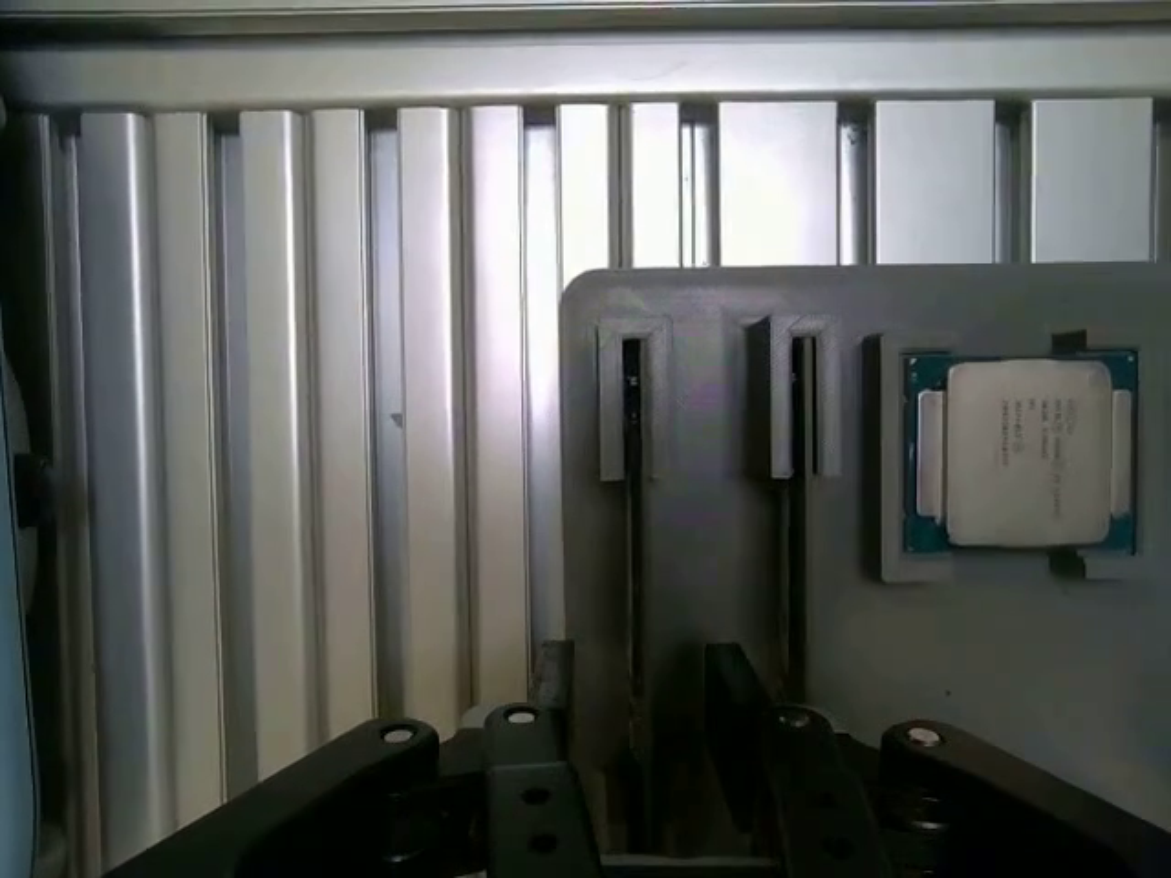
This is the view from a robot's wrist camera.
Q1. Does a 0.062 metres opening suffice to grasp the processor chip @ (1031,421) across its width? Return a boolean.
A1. true

